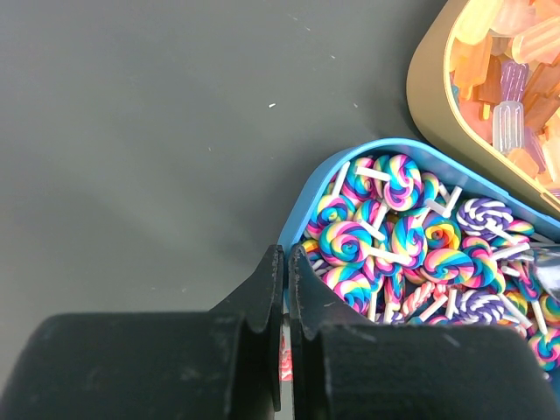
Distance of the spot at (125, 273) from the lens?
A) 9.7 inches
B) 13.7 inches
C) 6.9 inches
C

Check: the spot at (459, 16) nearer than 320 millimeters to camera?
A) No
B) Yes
B

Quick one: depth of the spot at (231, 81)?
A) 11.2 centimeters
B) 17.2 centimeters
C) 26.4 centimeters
B

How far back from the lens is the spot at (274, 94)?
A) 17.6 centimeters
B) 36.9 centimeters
A

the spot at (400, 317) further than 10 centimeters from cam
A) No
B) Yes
B

